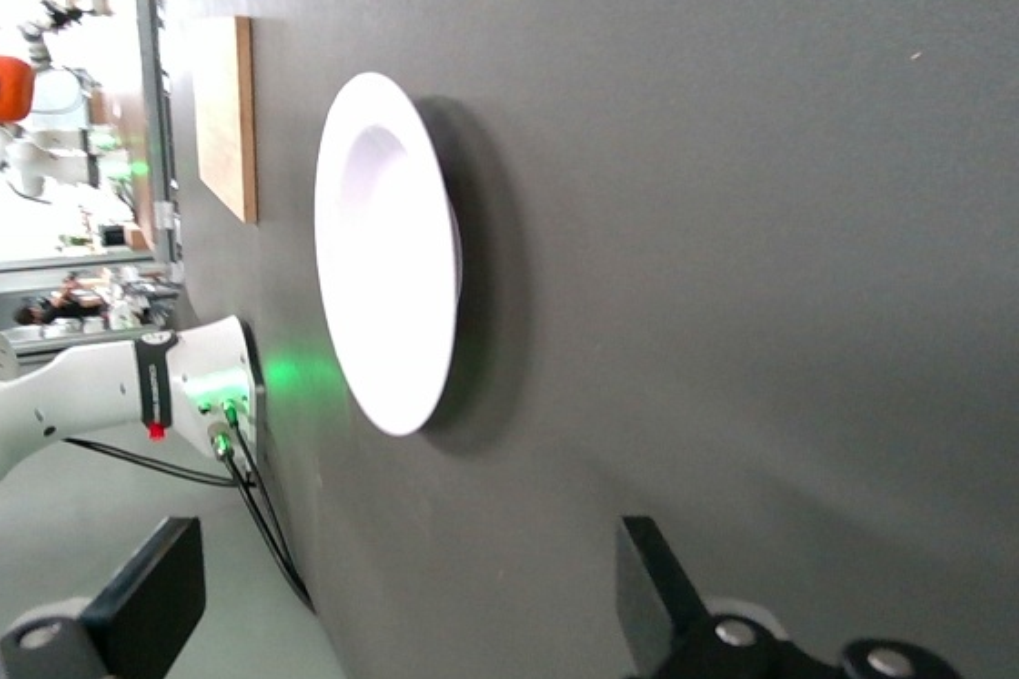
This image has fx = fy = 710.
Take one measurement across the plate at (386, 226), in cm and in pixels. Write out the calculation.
Actual size: about 20.9 cm
Edge pixels: (377, 74), (399, 434)
Apparent size = sqrt((399 - 377)^2 + (434 - 74)^2) = 361 px
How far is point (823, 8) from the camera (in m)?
0.198
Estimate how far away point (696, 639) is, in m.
0.104
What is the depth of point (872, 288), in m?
0.194
